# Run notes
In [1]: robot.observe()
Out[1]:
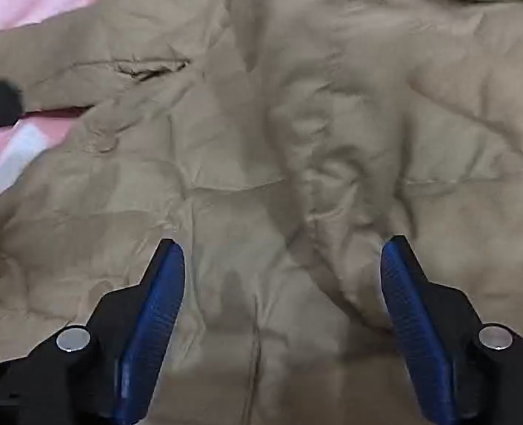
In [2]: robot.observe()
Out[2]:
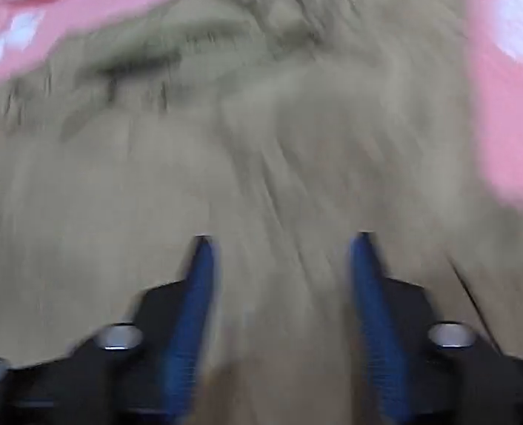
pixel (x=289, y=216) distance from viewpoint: 207 mm
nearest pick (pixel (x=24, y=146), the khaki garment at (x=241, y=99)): the khaki garment at (x=241, y=99)
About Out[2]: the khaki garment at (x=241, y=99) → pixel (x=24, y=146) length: 187 mm
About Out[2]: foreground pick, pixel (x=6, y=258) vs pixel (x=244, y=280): pixel (x=244, y=280)
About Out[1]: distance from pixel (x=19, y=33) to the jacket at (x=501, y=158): 483 mm
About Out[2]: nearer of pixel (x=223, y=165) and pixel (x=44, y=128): pixel (x=223, y=165)
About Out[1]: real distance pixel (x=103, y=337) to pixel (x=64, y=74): 285 mm
